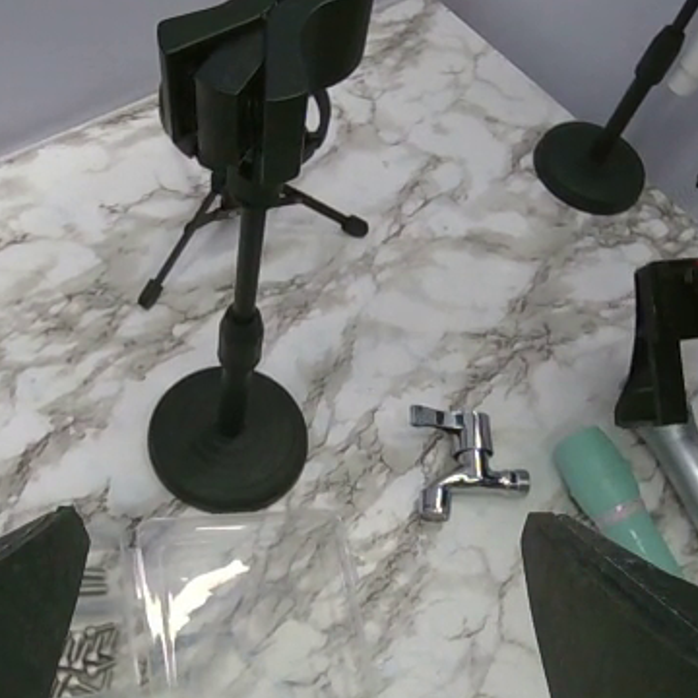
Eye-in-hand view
Is the separation between the round-based stand at 212,472 and the tool tip below 0.3m?
no

